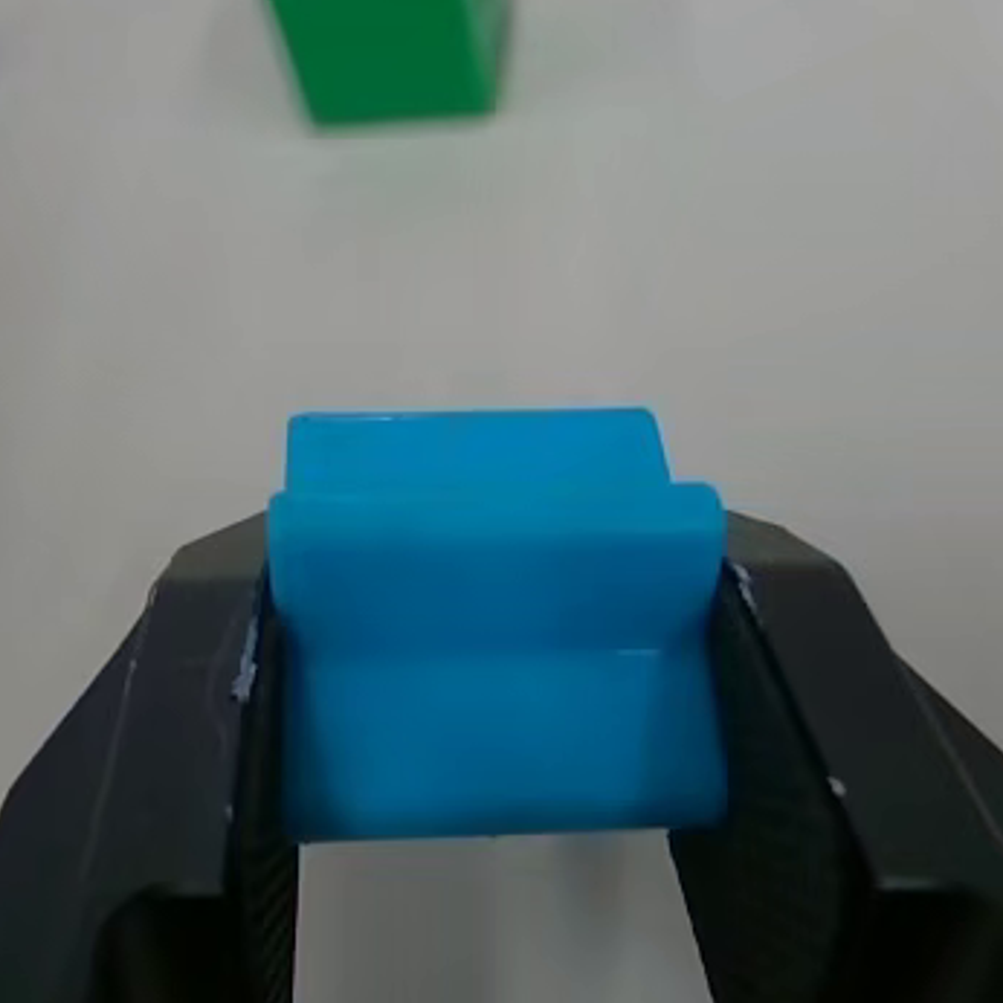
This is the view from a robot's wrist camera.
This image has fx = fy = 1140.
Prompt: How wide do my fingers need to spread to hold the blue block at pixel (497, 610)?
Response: Best guess: 29 millimeters.

